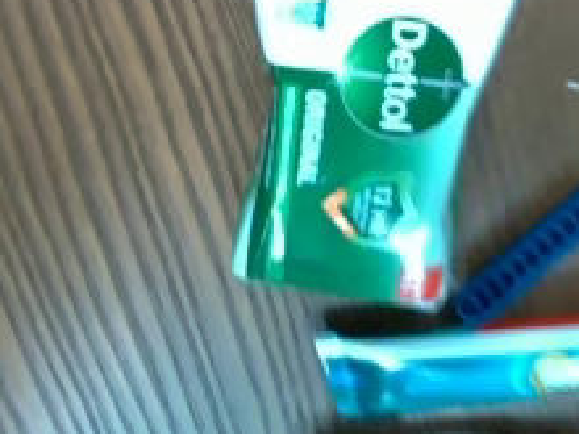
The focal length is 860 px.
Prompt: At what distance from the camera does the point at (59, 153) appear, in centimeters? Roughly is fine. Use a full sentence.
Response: The range from the camera to the point at (59, 153) is 24 cm.

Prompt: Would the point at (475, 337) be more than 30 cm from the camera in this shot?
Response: No

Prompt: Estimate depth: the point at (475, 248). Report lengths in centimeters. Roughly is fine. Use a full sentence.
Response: Along the camera's viewing axis, the point at (475, 248) is 24 cm out.

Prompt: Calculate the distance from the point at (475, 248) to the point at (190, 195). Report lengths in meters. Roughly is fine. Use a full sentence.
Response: The distance from the point at (475, 248) to the point at (190, 195) is 0.08 m.

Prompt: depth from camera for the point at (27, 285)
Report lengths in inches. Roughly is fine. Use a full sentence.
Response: Along the camera's viewing axis, the point at (27, 285) is 10 in out.

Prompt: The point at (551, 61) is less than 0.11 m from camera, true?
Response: No

